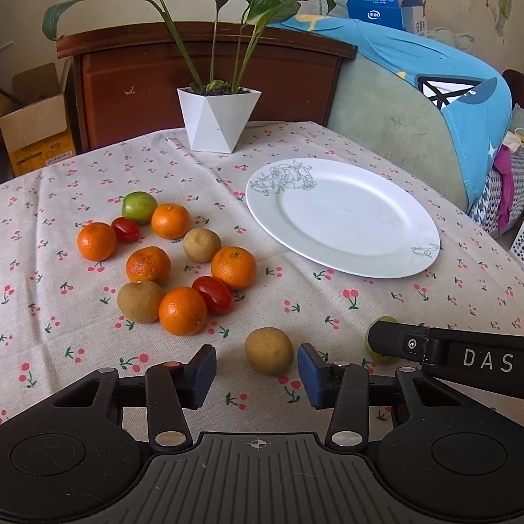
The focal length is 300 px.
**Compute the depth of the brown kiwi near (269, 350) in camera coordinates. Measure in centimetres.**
Roughly 16.1 centimetres

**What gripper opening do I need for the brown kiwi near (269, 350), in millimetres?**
Roughly 26 millimetres

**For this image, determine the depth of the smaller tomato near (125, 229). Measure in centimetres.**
Roughly 22.8 centimetres

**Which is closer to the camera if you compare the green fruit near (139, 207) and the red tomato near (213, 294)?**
The red tomato

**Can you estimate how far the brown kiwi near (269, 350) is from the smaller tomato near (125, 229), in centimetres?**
Roughly 15.5 centimetres

